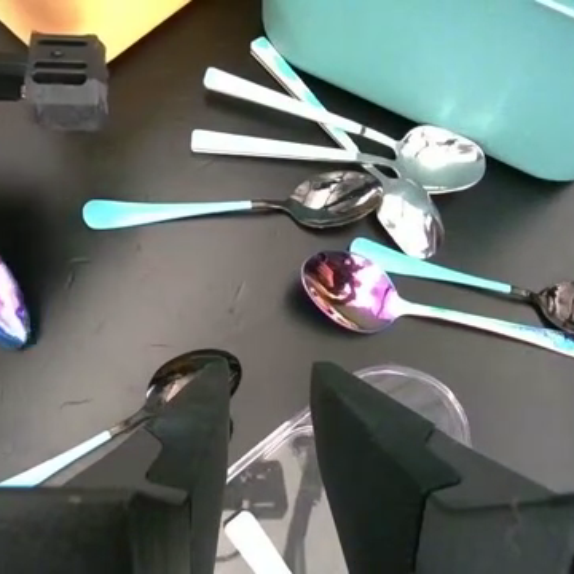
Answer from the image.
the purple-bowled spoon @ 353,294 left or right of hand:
right
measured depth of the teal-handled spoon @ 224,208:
29.9 cm
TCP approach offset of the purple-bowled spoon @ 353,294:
15.5 cm
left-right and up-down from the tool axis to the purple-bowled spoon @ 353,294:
5.8 cm right, 3.7 cm down
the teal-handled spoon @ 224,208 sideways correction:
0.9 cm left
